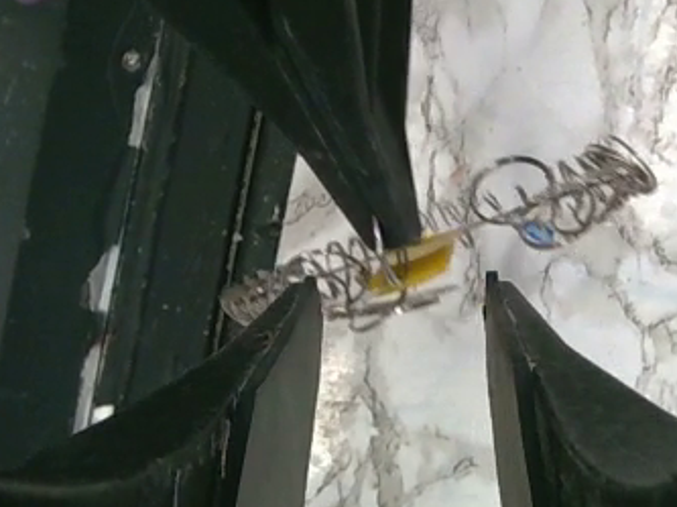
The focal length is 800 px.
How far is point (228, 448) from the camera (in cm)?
8.8
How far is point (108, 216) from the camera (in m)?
0.457
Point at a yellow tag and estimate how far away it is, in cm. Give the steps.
Location: (425, 259)
Opposite edges: (367, 281), (451, 251)
Span in the image = sqrt((451 - 367)^2 + (281 - 251)^2) = 89 px
Actual span: about 2.3 cm
Depth = focal length * actual span / span in the image = 800 * 2.3 / 89 = 20.7 cm
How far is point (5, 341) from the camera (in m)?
0.460
